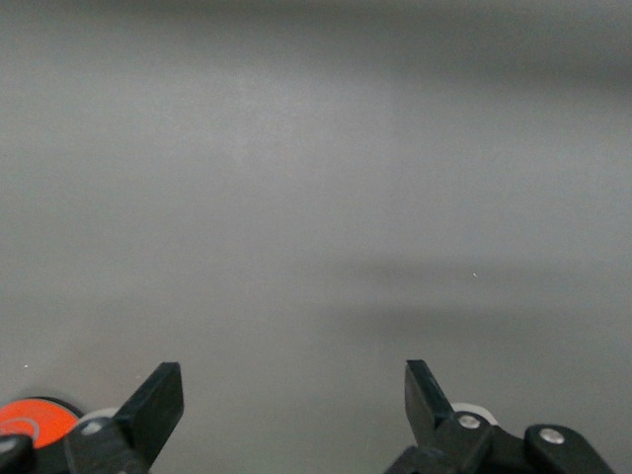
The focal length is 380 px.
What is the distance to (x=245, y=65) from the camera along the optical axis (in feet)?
1.724

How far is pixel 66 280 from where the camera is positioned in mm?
591

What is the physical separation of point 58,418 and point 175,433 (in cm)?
17.6

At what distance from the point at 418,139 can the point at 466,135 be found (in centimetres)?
6.7

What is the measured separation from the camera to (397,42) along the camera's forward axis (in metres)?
0.513

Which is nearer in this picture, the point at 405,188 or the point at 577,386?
the point at 405,188

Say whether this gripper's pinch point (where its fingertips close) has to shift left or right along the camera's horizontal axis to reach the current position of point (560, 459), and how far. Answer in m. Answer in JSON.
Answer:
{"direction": "right", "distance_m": 0.067}

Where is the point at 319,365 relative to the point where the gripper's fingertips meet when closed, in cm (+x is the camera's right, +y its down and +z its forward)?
(1.1, 13.3, 43.4)

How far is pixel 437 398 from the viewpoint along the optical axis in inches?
4.72

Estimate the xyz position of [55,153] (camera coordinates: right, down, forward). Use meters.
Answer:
(-0.386, -0.129, 0.556)

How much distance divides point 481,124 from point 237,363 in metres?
0.507

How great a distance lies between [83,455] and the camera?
96 millimetres

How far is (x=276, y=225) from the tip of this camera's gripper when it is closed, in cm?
41.1

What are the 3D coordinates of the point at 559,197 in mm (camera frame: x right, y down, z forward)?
(342, -63, 540)

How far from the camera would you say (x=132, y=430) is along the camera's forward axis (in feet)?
0.376

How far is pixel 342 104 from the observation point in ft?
1.737

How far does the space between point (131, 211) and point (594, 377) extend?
74.8 cm

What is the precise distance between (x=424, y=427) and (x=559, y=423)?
62.8 centimetres

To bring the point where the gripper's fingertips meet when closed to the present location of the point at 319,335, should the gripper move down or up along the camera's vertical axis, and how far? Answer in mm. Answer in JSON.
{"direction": "down", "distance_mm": 82}

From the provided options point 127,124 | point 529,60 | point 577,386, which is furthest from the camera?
point 577,386

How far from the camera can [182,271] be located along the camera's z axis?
1.905ft

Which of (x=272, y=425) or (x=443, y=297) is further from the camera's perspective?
(x=272, y=425)

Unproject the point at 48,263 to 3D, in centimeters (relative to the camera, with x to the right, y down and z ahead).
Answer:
(-41.8, 3.4, 58.7)

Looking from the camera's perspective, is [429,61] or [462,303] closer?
[429,61]

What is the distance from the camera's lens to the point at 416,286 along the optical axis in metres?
0.570

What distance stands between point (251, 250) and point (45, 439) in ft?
1.333

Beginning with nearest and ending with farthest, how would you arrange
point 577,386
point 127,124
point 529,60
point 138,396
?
point 138,396, point 529,60, point 127,124, point 577,386
